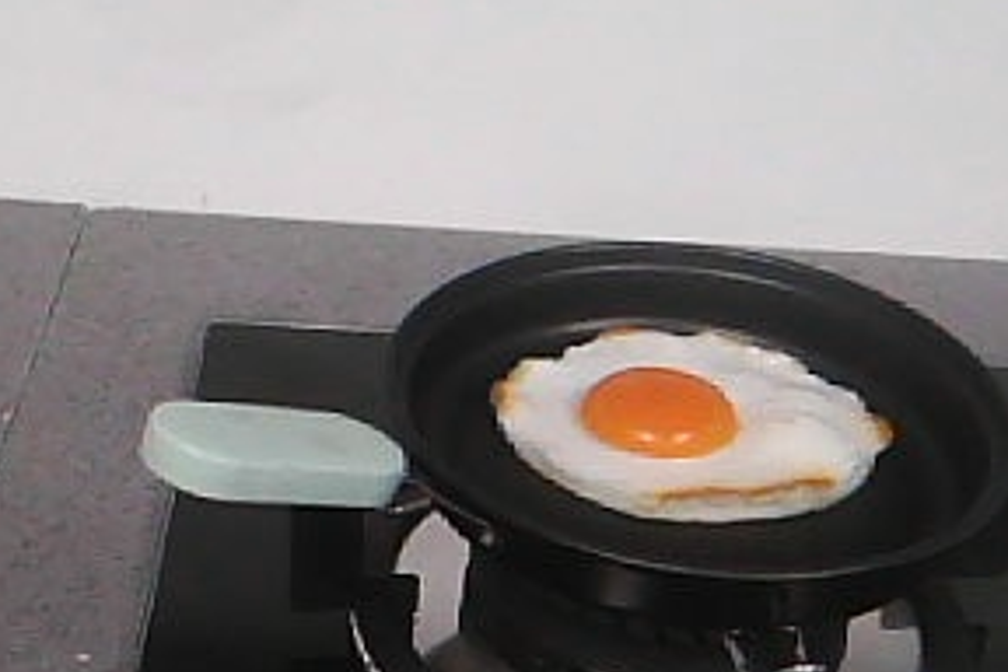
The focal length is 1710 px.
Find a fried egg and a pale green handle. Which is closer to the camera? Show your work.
Fried egg: pixel (698, 428), depth ≈ 45.4 cm
Pale green handle: pixel (222, 449), depth ≈ 36.6 cm
Compare the depths: 36.6 < 45.4
Closer to the camera: pale green handle
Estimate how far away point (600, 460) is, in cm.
44.0
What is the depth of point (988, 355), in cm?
66.2
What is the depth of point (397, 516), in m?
0.513
